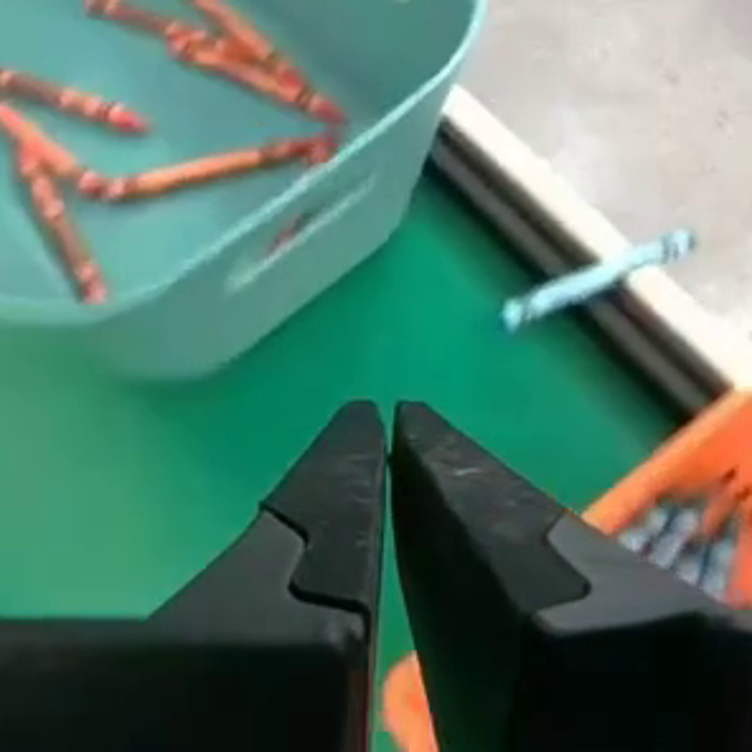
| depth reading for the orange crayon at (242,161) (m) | 0.360 |
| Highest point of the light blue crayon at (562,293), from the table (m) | 0.025 |
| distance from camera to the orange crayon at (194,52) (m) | 0.382 |
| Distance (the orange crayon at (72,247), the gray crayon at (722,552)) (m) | 0.274 |
